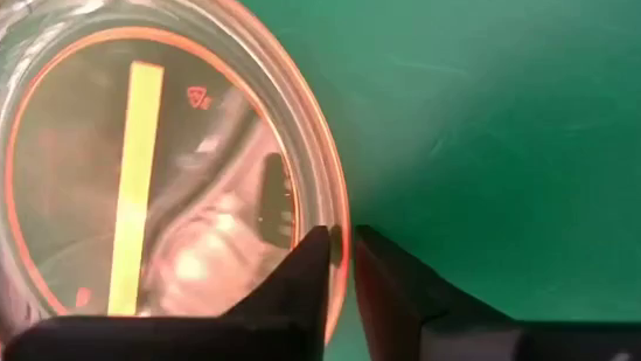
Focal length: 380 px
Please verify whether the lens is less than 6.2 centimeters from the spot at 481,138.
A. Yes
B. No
B

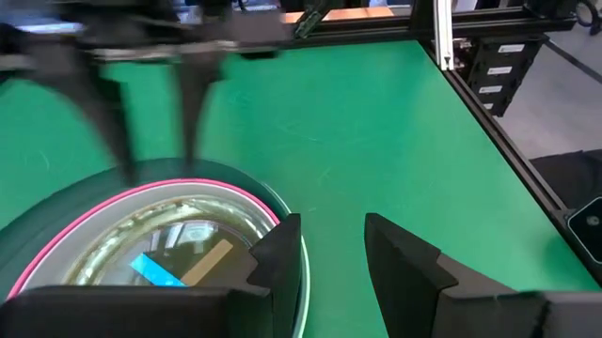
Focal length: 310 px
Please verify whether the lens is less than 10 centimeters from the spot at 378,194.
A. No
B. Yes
A

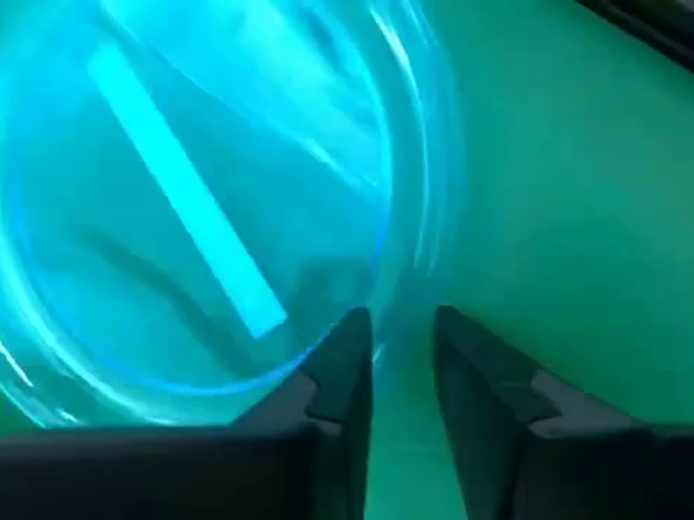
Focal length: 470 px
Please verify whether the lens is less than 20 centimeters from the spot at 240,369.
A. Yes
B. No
A

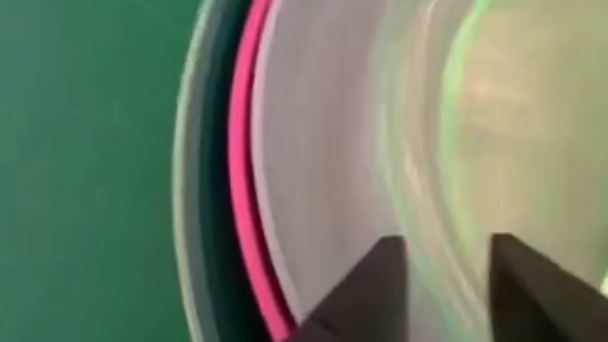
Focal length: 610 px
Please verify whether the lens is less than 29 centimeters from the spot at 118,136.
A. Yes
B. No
A

